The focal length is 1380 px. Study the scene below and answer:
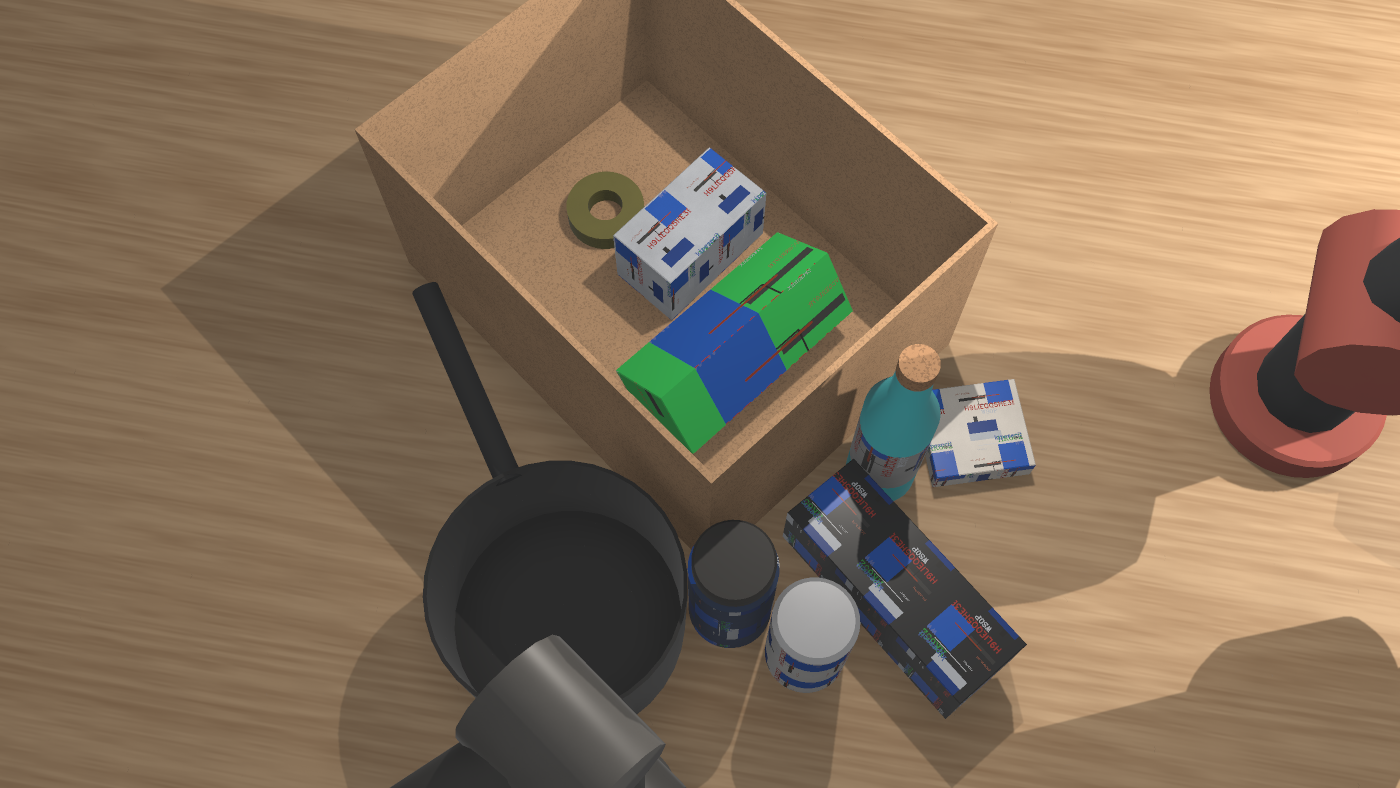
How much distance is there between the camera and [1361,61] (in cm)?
136.4

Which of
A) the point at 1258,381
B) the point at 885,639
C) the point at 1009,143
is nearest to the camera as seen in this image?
the point at 885,639

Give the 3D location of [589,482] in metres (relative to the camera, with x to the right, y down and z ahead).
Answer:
(-0.089, 0.071, 1.111)

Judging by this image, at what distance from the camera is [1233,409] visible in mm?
1185

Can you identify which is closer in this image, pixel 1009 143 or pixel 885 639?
pixel 885 639

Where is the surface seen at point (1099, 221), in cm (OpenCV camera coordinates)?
(37.4, -16.2, 129.4)

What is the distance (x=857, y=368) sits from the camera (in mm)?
1043

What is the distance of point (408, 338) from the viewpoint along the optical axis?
124.7 cm

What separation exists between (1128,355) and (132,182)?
0.939m

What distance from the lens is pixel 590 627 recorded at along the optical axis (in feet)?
3.748

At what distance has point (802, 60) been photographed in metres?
1.098

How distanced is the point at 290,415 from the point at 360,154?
0.888ft

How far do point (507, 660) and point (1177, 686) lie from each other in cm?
54.8

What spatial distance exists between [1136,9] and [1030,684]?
695 mm

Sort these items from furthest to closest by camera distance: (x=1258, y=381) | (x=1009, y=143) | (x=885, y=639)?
(x=1009, y=143), (x=1258, y=381), (x=885, y=639)

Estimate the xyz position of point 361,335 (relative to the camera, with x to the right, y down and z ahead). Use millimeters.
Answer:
(-306, -53, 1248)

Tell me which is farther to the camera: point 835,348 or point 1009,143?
point 1009,143

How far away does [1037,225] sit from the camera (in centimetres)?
129.3

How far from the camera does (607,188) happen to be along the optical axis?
128.1 centimetres

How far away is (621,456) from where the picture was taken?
1.133m

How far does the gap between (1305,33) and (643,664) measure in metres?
0.905

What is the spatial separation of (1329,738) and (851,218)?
1.902 ft
